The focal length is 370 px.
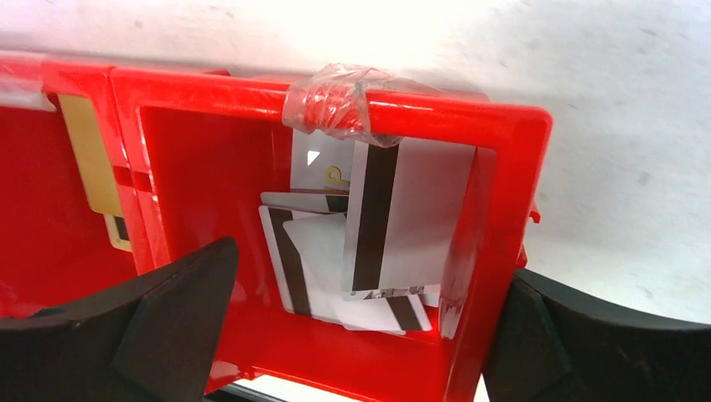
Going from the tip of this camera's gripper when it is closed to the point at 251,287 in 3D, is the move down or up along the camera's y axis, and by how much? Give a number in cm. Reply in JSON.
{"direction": "down", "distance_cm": 2.9}

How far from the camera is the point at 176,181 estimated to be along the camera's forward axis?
128 millimetres

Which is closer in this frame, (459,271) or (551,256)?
(459,271)

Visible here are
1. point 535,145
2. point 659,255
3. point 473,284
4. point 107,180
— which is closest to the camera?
point 535,145

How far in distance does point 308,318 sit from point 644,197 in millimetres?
177

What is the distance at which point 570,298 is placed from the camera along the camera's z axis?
3.27 inches

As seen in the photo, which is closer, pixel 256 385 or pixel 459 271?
pixel 459 271

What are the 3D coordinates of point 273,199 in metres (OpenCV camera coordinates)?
(-0.040, 0.000, 0.185)

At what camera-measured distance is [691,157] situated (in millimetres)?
140

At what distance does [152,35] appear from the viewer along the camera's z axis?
18.4cm

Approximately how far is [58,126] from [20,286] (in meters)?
0.091

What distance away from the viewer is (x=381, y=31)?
153mm

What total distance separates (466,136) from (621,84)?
0.096 metres

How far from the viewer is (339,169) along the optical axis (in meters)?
0.180

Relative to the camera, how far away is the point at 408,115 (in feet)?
0.282

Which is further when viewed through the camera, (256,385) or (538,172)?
(256,385)

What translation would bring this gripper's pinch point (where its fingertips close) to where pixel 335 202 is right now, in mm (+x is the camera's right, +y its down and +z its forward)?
(-5, -17, 32)

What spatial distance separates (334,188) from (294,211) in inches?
0.90

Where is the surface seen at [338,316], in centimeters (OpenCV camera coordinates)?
(-0.8, 6.6, 20.9)

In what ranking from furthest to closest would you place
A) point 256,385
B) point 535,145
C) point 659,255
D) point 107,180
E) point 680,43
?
point 256,385 > point 107,180 > point 659,255 > point 680,43 > point 535,145

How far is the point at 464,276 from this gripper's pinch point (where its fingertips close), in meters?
0.052

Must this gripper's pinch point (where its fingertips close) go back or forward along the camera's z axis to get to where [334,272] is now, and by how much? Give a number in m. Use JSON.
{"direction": "forward", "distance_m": 0.047}

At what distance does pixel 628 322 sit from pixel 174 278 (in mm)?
102

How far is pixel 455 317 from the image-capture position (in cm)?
12.5

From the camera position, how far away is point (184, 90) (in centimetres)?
10.0

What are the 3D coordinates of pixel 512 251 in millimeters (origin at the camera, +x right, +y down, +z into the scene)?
(42, 13, 95)

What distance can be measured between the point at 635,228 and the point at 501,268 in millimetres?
101
